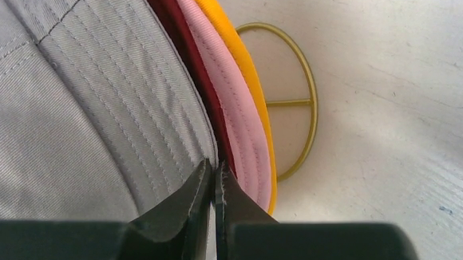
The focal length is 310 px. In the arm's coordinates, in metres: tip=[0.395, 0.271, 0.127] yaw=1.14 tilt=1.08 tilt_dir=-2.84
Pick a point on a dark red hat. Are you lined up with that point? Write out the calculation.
Dark red hat: at (163, 9)
Spot straight below the gripper: (245, 161)
Error right in the picture ~ -0.013 m
Error up in the picture ~ 0.072 m
Picture right, in the arm's axes = (cos(yaw), sin(yaw)) = (cos(1.14), sin(1.14)) = (0.418, 0.909)
Picture up, in the arm's axes = (-sin(yaw), cos(yaw)) = (-0.909, 0.418)
Move = error right * picture right + error up * picture up = -0.013 * (0.418, 0.909) + 0.072 * (-0.909, 0.418) = (-0.071, 0.018) m
Target = tip + move = (0.395, 0.271) + (-0.071, 0.018) = (0.324, 0.289) m
Length of the move = sqrt((-0.071)**2 + 0.018**2) = 0.073 m
Lined up (within 0.02 m)? 0.073 >= 0.02, so no
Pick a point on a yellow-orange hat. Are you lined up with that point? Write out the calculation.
Yellow-orange hat: at (240, 57)
Spot straight below the gripper: (245, 161)
Error right in the picture ~ 0.008 m
Error up in the picture ~ 0.051 m
Picture right, in the arm's axes = (cos(yaw), sin(yaw)) = (cos(1.14), sin(1.14)) = (0.418, 0.909)
Picture up, in the arm's axes = (-sin(yaw), cos(yaw)) = (-0.909, 0.418)
Move = error right * picture right + error up * picture up = 0.008 * (0.418, 0.909) + 0.051 * (-0.909, 0.418) = (-0.043, 0.029) m
Target = tip + move = (0.395, 0.271) + (-0.043, 0.029) = (0.352, 0.300) m
Length of the move = sqrt((-0.043)**2 + 0.029**2) = 0.052 m
Lined up (within 0.02 m)? 0.052 >= 0.02, so no
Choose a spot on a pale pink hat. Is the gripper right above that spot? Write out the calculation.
Pale pink hat: at (236, 128)
Spot straight below the gripper: (245, 161)
Error right in the picture ~ 0.002 m
Error up in the picture ~ 0.017 m
Picture right, in the arm's axes = (cos(yaw), sin(yaw)) = (cos(1.14), sin(1.14)) = (0.418, 0.909)
Picture up, in the arm's axes = (-sin(yaw), cos(yaw)) = (-0.909, 0.418)
Move = error right * picture right + error up * picture up = 0.002 * (0.418, 0.909) + 0.017 * (-0.909, 0.418) = (-0.015, 0.009) m
Target = tip + move = (0.395, 0.271) + (-0.015, 0.009) = (0.380, 0.280) m
Length of the move = sqrt((-0.015)**2 + 0.009**2) = 0.017 m
Lined up (within 0.02 m)? 0.017 < 0.02, so yes
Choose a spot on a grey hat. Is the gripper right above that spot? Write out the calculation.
Grey hat: at (53, 96)
Spot straight below the gripper: (245, 161)
Error right in the picture ~ -0.066 m
Error up in the picture ~ 0.033 m
Picture right, in the arm's axes = (cos(yaw), sin(yaw)) = (cos(1.14), sin(1.14)) = (0.418, 0.909)
Picture up, in the arm's axes = (-sin(yaw), cos(yaw)) = (-0.909, 0.418)
Move = error right * picture right + error up * picture up = -0.066 * (0.418, 0.909) + 0.033 * (-0.909, 0.418) = (-0.058, -0.046) m
Target = tip + move = (0.395, 0.271) + (-0.058, -0.046) = (0.337, 0.225) m
Length of the move = sqrt((-0.058)**2 + (-0.046)**2) = 0.074 m
Lined up (within 0.02 m)? 0.074 >= 0.02, so no
